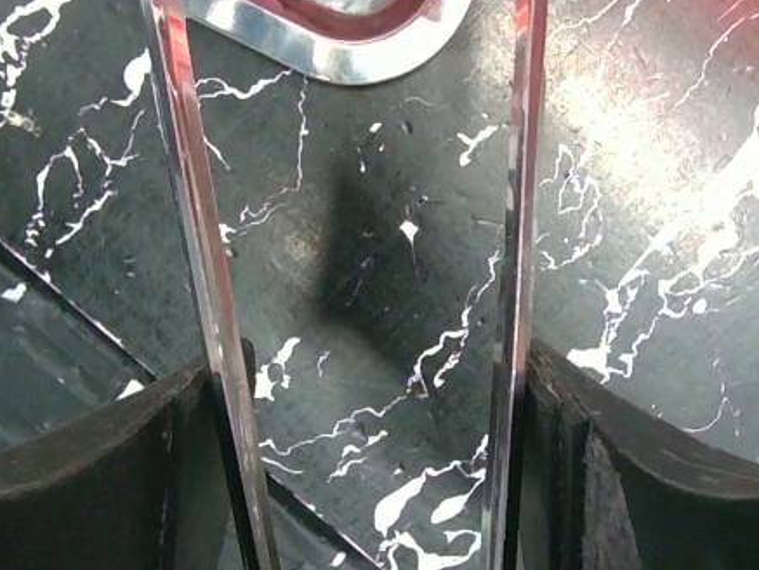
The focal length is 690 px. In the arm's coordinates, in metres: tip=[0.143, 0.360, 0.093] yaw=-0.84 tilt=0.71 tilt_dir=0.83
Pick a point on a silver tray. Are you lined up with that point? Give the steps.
Silver tray: pixel (349, 32)
Going straight down, the gripper lands at: (403, 283)
Gap right in the picture ≈ -0.016 m
Gap up in the picture ≈ 0.078 m
Picture right, in the arm's axes = (cos(yaw), sin(yaw)) = (cos(-0.84), sin(-0.84)) = (0.667, -0.745)
Picture up, in the arm's axes = (-sin(yaw), cos(yaw)) = (0.745, 0.667)
Move = gap right · picture right + gap up · picture up = -0.016 · (0.667, -0.745) + 0.078 · (0.745, 0.667) = (0.047, 0.064) m
Target = tip + move = (0.143, 0.360) + (0.047, 0.064) = (0.190, 0.424) m
Length of the move = √(0.047² + 0.064²) = 0.079 m
Lined up (within 0.02 m)? 0.079 ≥ 0.02, so no
